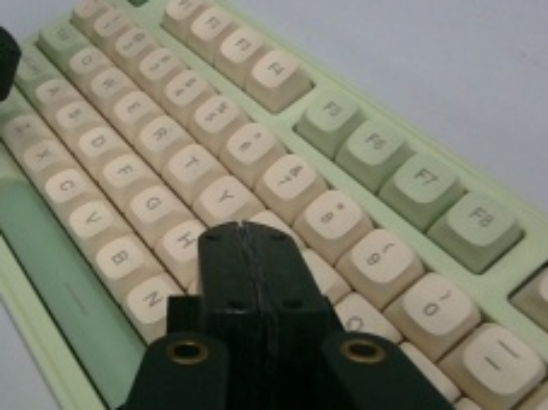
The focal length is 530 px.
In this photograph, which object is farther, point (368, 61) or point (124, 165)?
point (368, 61)

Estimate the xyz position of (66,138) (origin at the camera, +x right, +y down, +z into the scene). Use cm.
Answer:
(-7.9, -2.6, 19.3)

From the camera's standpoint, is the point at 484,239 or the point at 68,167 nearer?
the point at 484,239

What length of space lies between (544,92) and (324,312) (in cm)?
19.6

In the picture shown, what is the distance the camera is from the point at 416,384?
0.062 meters

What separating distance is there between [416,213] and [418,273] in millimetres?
19

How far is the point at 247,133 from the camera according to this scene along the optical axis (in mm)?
179

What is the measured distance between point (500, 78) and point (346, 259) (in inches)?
5.18

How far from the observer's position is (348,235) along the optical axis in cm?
15.6

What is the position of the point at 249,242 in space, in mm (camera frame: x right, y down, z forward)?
(-5, 7, 96)

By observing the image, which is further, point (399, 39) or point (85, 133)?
point (399, 39)

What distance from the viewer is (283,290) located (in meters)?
0.079

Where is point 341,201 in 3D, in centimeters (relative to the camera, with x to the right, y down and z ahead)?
(1.9, -0.1, 16.1)

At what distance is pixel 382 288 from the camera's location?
0.483 ft

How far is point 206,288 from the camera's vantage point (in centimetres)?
8.0

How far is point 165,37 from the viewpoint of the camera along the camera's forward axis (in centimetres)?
22.2

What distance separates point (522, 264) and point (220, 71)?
0.403 ft

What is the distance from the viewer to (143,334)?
0.147m

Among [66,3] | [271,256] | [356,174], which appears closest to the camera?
[271,256]

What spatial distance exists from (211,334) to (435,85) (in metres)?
0.194

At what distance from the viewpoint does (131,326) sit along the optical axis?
0.493ft

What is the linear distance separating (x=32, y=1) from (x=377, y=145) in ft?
0.779

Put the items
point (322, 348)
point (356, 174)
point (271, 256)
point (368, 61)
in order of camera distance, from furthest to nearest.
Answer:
1. point (368, 61)
2. point (356, 174)
3. point (271, 256)
4. point (322, 348)
